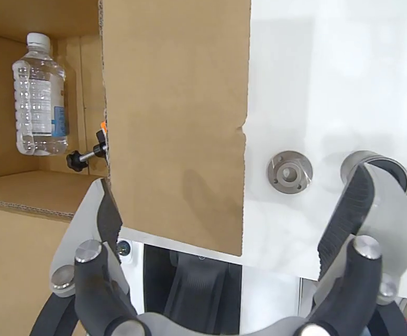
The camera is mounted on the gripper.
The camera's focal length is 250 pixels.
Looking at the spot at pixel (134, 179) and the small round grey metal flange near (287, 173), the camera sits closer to the spot at pixel (134, 179).
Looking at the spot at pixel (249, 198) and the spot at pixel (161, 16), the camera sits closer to the spot at pixel (161, 16).
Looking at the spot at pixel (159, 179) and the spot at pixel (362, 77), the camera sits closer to the spot at pixel (159, 179).
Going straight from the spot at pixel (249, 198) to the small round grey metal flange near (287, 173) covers 6.7 cm.
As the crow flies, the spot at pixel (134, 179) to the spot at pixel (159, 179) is 2.4 cm.
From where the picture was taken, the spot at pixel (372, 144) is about 28.5 cm away.
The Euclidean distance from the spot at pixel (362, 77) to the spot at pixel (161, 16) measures 23.9 cm.
